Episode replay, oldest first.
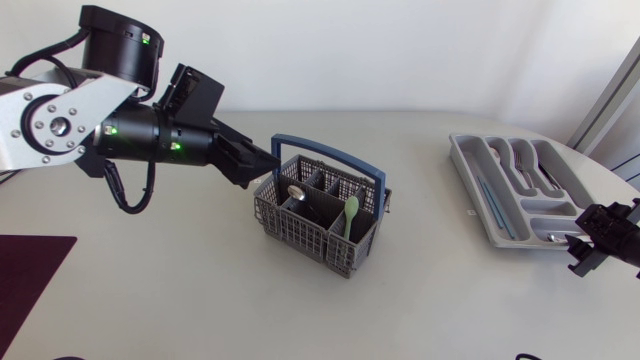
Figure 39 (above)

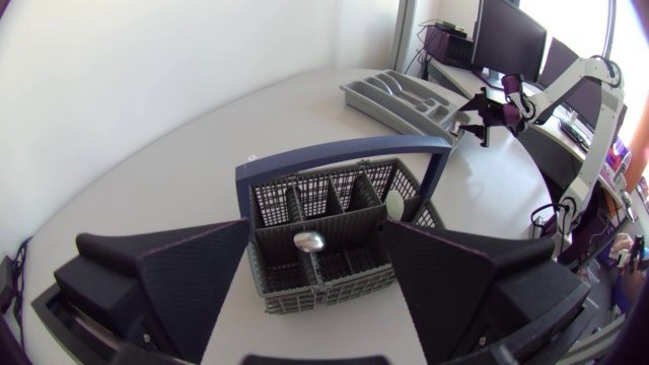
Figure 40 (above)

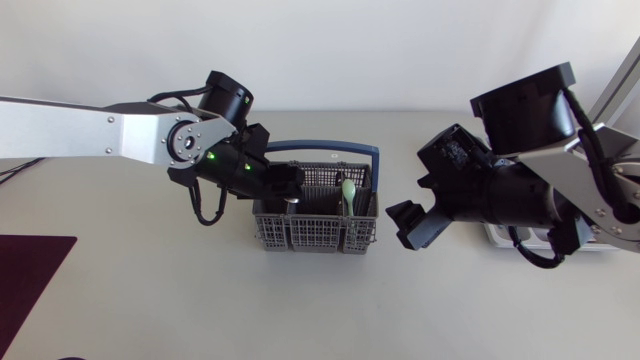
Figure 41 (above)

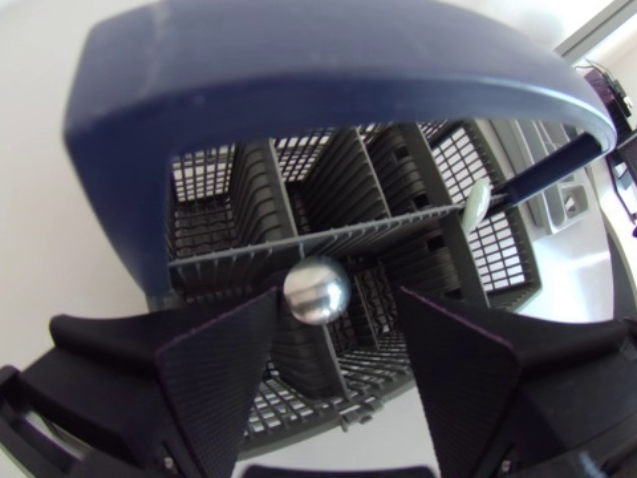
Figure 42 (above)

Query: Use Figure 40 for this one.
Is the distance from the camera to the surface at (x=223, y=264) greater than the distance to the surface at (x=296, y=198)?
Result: no
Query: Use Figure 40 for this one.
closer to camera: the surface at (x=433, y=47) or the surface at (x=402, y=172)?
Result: the surface at (x=402, y=172)
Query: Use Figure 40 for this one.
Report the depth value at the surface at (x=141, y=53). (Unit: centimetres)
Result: approximately 38.9 cm
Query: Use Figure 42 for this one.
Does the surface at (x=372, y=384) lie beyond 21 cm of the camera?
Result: no
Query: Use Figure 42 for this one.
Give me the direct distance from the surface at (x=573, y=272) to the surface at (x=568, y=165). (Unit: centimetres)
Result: approximately 43.3 cm
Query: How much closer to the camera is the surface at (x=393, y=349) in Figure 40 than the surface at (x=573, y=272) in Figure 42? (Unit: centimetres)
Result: 18.2 cm
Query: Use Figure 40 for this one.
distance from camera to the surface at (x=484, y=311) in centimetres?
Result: approximately 3.6 cm
